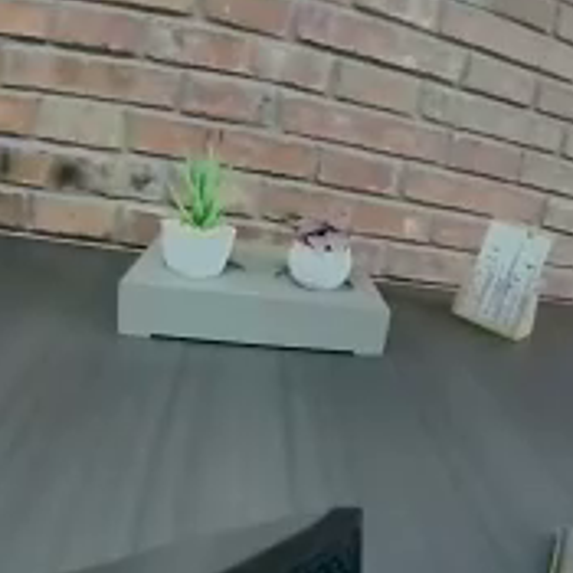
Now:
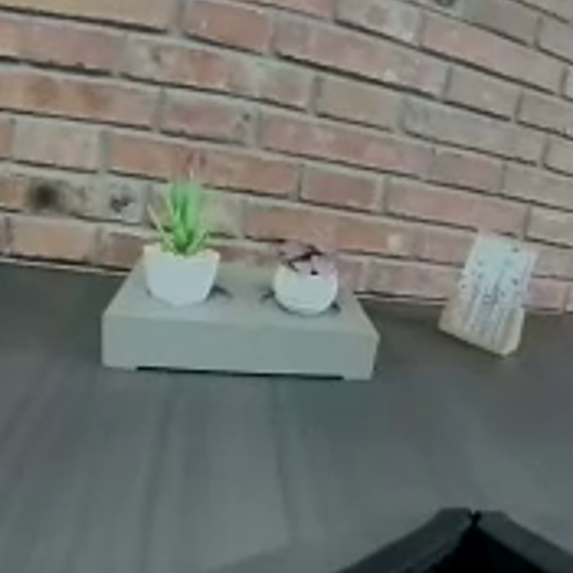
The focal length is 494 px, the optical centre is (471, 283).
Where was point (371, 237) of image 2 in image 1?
[387, 220]
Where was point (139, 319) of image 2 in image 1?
[153, 287]
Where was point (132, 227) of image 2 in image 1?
[152, 205]
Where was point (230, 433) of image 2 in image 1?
[239, 400]
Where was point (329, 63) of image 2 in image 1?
[348, 48]
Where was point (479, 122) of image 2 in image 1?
[497, 110]
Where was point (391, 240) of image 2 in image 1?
[407, 224]
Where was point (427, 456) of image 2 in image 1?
[433, 430]
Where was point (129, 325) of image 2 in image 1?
[143, 293]
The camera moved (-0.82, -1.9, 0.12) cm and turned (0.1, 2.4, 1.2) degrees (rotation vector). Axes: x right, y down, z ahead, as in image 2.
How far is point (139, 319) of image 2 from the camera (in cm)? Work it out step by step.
Match in image 1: (153, 287)
Lens distortion: too large to triangulate
Depth by eye ≈ 36.4 cm
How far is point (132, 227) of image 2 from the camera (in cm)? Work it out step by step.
Match in image 1: (152, 205)
Lens distortion: too large to triangulate
Depth by eye ≈ 54.6 cm
